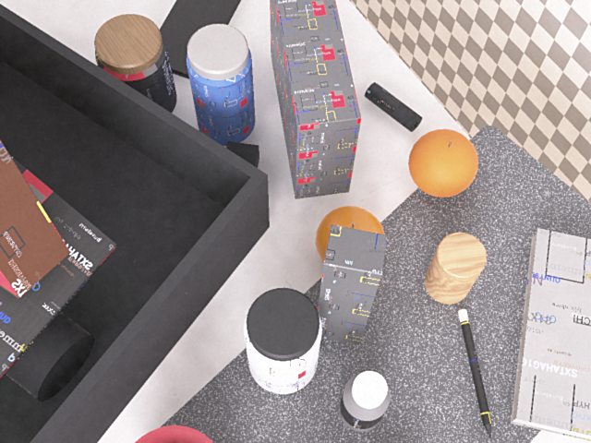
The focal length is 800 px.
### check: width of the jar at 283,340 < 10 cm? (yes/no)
Yes.

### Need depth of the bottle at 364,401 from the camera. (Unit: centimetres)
69.7 cm.

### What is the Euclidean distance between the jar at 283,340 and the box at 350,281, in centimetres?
7.8 cm.

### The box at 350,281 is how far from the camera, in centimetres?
65.8 cm.

